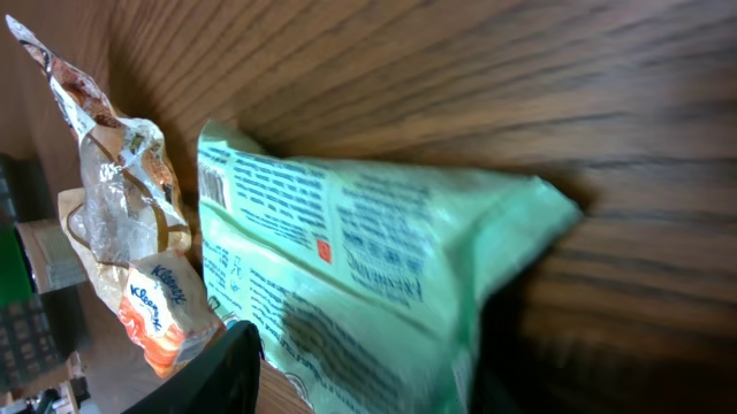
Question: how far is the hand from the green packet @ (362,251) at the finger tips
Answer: about 28 mm

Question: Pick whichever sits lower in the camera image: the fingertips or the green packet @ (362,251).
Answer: the fingertips

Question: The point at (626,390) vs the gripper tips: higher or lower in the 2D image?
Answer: lower

